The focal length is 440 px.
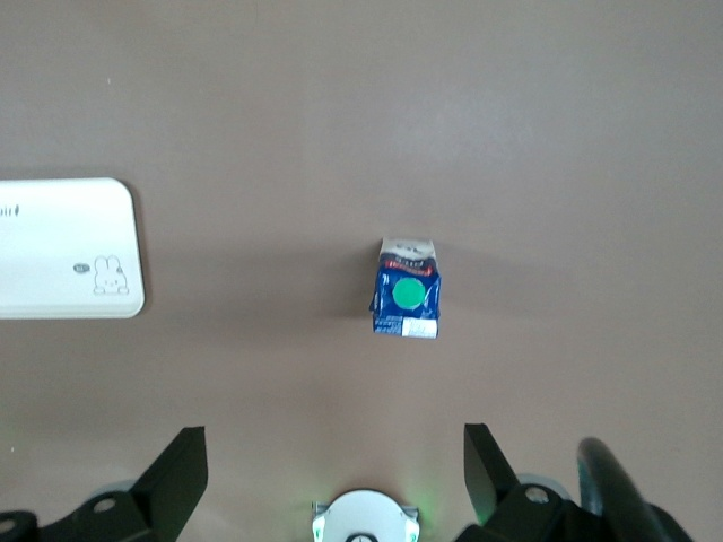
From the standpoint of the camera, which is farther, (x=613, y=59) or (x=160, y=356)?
(x=160, y=356)

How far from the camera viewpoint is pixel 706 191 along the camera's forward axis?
0.628 metres

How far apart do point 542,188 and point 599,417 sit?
15.33 inches

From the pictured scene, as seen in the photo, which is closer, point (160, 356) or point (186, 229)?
point (186, 229)

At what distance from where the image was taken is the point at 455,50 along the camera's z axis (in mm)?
606

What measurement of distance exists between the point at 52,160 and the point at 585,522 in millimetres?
811

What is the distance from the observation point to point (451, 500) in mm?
761

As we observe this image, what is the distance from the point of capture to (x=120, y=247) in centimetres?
68.6

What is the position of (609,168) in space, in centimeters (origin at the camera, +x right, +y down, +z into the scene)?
(35.5, -15.1, 62.9)

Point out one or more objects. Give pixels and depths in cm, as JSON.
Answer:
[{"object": "milk", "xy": [407, 302], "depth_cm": 47.7}]

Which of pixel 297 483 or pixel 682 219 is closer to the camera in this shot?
pixel 682 219

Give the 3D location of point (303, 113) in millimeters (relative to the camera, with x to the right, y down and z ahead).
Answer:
(-89, -232, 635)

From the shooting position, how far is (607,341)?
2.243 feet

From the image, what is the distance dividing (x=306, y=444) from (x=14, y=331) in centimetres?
53.2

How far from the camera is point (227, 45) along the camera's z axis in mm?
621

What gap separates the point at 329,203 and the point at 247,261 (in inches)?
6.22

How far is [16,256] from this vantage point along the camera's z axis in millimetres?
697

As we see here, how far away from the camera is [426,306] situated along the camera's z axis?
47.9 cm
